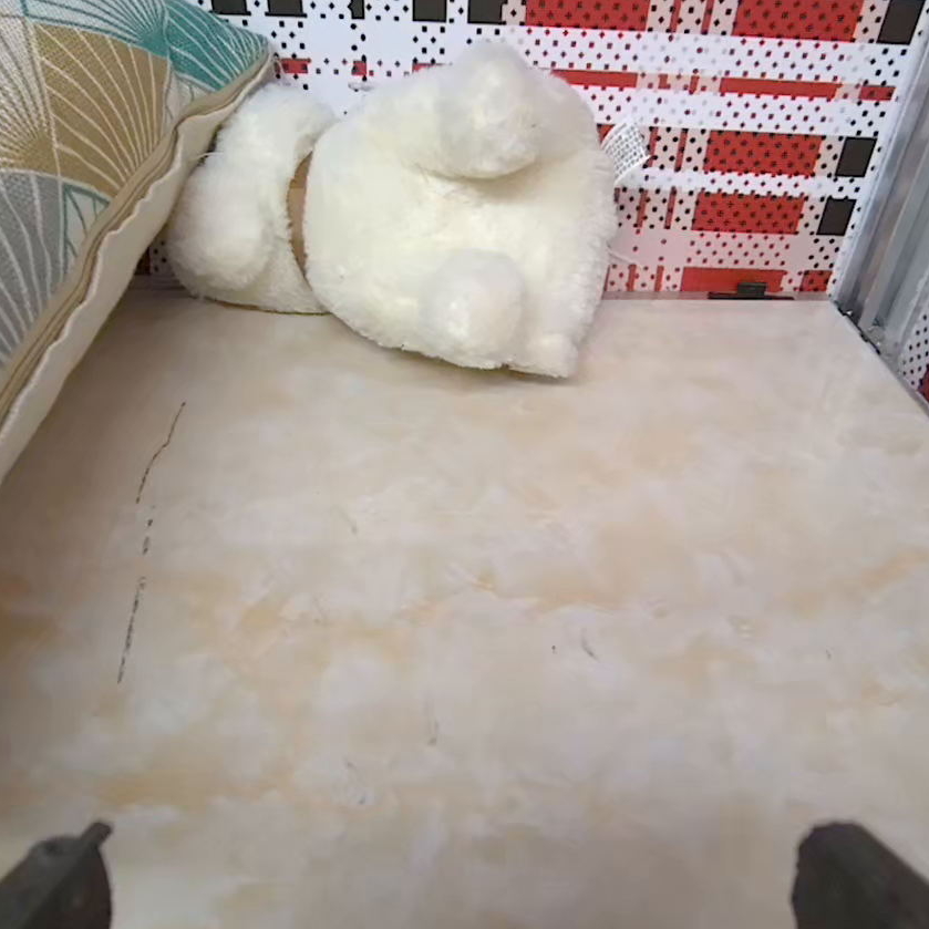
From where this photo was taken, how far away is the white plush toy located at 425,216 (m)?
I'd estimate 0.334m.
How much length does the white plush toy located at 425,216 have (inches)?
around 7.9in
